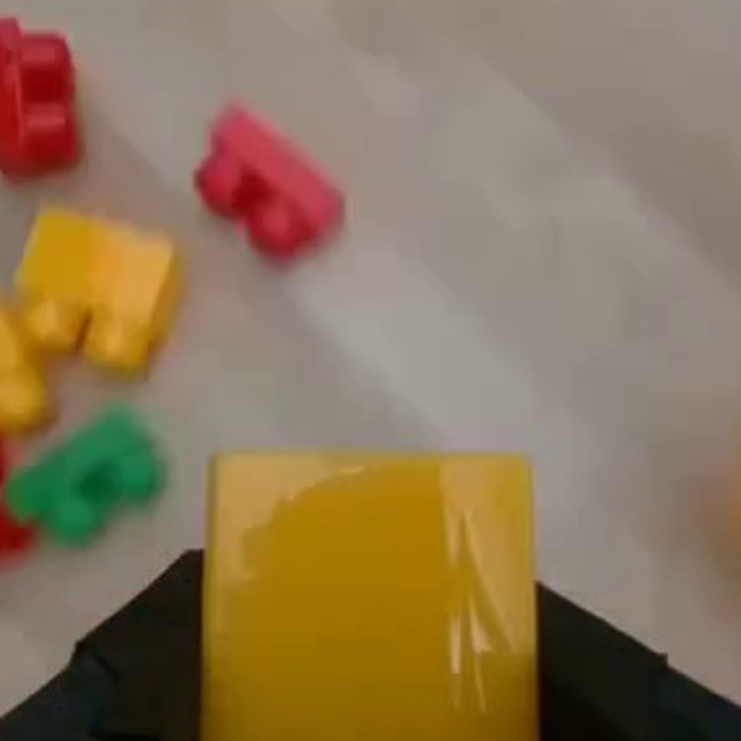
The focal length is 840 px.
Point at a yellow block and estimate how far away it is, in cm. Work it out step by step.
Location: (367, 656)
Edge pixels: (204, 662), (536, 662)
Span in pixels = 536 - 204 = 332 px
Actual span ~ 3.1 cm
Distance from the camera = focal length * actual span / span in pixels = 840 * 3.1 / 332 = 7.8 cm
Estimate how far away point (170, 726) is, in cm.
6.3
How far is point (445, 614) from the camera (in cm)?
7.9
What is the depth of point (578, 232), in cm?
38.0
